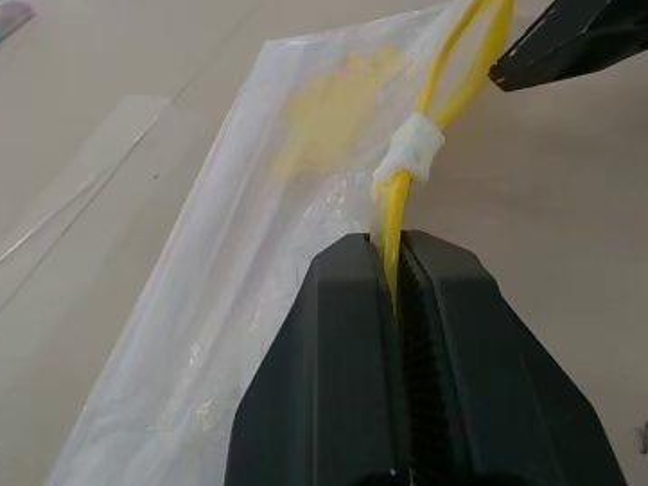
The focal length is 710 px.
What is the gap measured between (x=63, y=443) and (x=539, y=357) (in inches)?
6.25

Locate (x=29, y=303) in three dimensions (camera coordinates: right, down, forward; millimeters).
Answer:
(-98, 20, 237)

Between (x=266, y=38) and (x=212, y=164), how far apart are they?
0.075m

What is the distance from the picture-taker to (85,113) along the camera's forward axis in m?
0.307

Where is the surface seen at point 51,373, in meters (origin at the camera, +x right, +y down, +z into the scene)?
(-0.081, 0.039, 0.212)

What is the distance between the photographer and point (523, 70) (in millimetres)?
153

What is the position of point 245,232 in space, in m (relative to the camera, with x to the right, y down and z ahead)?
(-0.025, -0.004, 0.223)

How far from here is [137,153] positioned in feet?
0.895

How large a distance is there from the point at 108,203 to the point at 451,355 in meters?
0.211

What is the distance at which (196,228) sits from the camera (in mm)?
232

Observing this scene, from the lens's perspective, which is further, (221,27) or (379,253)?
(221,27)

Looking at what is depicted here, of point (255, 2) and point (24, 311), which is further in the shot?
point (255, 2)

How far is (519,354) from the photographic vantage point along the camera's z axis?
2.77 inches

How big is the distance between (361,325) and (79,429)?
0.483ft

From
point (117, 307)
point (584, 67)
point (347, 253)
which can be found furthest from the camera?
point (117, 307)

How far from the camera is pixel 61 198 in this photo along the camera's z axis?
270mm

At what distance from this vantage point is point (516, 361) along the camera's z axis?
0.069 metres

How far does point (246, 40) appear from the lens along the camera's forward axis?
30.1cm

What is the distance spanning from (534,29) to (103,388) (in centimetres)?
14.7

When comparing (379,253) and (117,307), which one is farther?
(117,307)

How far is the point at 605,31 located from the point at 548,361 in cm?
9.3

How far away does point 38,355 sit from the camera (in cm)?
22.0

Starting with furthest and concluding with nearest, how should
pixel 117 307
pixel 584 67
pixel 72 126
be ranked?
pixel 72 126 → pixel 117 307 → pixel 584 67
